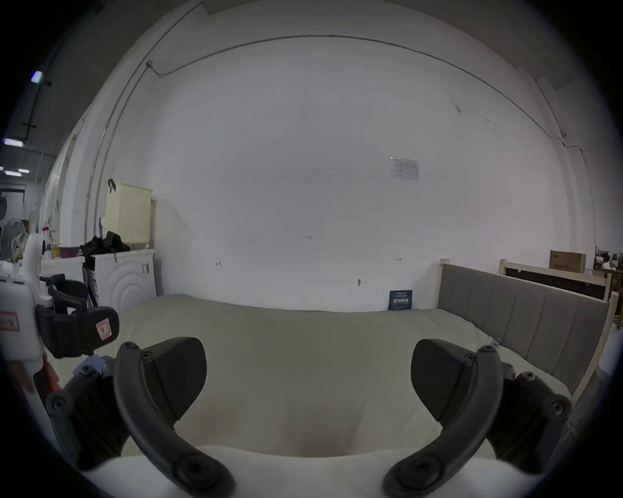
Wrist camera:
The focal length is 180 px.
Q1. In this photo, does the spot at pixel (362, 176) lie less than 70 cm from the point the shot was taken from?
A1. Nope

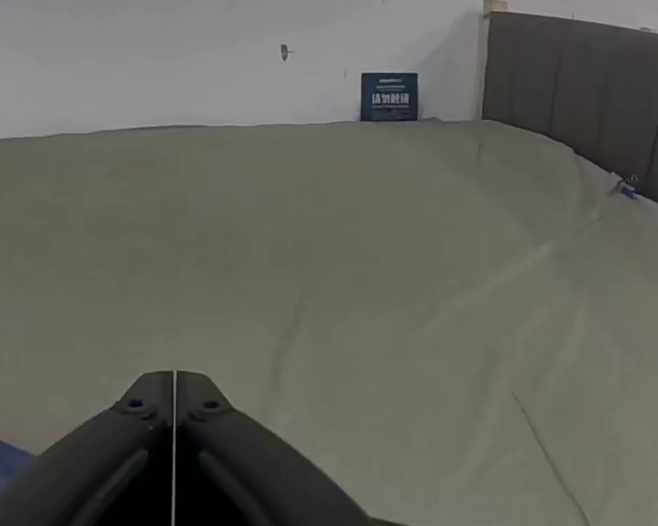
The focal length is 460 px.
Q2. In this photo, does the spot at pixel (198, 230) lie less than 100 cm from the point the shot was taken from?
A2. Yep

